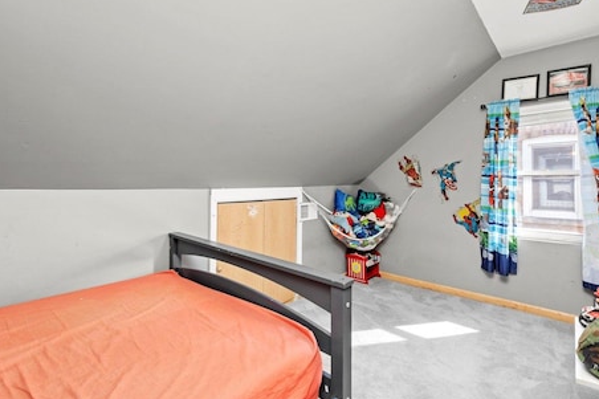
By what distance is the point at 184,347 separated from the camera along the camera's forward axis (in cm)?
109

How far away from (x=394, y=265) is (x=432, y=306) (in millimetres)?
774

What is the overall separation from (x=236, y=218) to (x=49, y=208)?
115 cm

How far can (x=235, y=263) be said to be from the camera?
1.54 metres

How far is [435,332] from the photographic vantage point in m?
2.37

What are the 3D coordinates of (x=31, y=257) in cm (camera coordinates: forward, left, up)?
(164, 128, -27)

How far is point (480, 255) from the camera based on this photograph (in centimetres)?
294

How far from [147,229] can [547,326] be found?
9.69 ft

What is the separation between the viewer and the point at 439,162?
3.13 m

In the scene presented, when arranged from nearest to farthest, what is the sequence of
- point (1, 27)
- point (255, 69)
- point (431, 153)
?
point (1, 27), point (255, 69), point (431, 153)

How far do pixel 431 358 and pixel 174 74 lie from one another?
2.14 metres

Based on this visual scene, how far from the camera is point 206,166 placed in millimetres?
2079

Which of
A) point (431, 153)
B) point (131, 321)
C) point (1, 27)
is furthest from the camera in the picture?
point (431, 153)

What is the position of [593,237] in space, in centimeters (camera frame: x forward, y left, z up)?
(231, -219, -28)

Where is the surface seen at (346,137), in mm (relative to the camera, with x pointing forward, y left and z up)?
(2593, -395, 518)

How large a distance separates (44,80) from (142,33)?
14.9 inches

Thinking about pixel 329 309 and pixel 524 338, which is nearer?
pixel 329 309

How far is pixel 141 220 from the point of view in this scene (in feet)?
6.58

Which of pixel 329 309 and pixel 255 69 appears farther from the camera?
pixel 255 69

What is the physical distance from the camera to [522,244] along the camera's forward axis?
8.89 feet

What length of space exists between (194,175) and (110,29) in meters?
1.09

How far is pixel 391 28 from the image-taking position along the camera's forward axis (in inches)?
67.9

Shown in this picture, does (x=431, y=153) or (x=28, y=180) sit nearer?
(x=28, y=180)
